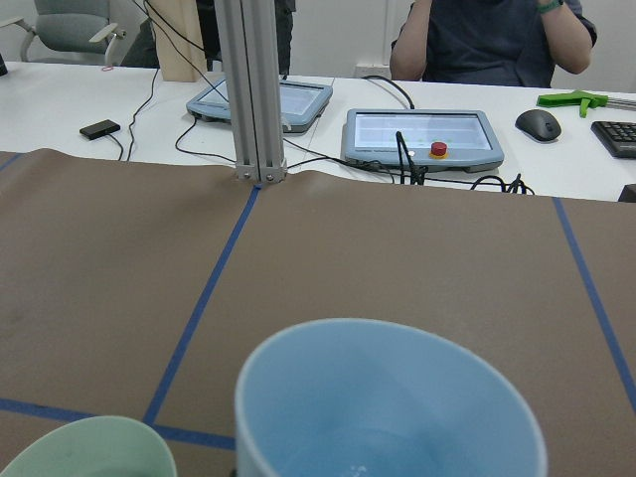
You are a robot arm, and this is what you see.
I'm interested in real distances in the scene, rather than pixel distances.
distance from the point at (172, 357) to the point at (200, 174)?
32.3 cm
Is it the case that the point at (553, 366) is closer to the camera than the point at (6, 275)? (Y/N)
Y
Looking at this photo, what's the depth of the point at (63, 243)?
55.3 cm
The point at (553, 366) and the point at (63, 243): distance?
54.8 cm
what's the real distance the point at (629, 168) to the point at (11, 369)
99.0 cm
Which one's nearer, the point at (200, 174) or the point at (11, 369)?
the point at (11, 369)
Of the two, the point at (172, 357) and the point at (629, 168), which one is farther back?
the point at (629, 168)
